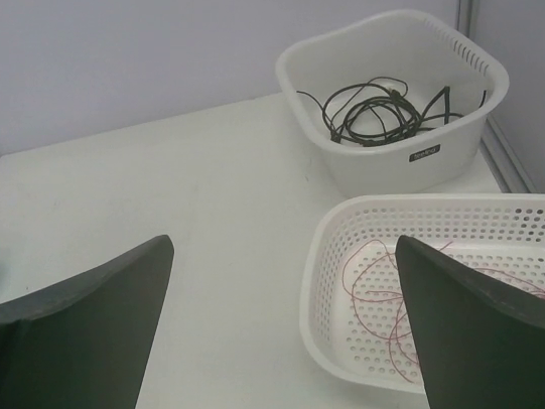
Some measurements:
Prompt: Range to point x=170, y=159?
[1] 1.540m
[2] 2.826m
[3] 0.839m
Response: 3

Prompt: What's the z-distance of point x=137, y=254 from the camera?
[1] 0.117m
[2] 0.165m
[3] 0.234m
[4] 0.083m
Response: 1

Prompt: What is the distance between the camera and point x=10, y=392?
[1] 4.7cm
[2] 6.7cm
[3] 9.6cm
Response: 2

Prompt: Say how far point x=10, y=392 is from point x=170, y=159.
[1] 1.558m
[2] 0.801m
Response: 2

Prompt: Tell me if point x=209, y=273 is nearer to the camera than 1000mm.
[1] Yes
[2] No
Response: 1

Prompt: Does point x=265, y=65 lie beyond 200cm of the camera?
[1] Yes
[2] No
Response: 2

